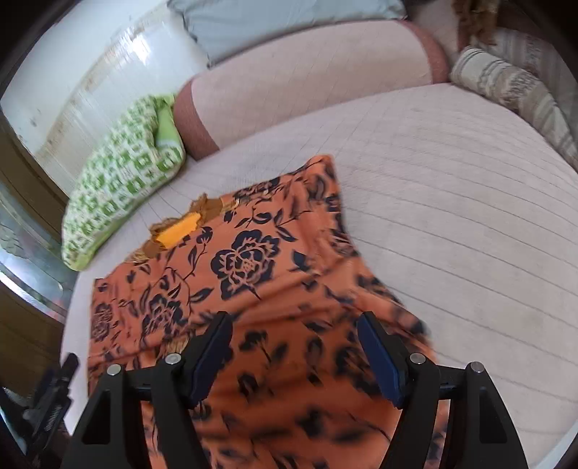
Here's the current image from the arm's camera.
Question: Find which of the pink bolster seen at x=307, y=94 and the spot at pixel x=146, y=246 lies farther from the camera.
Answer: the pink bolster seen at x=307, y=94

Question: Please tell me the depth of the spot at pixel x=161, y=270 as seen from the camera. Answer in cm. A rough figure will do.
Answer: 26 cm

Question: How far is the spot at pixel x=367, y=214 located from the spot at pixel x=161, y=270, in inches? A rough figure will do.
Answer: 11 in

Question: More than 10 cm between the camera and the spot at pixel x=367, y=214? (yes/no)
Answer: yes

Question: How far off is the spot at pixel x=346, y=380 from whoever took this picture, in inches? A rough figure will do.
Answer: 5 in

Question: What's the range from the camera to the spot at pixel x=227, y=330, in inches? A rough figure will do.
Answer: 4 in

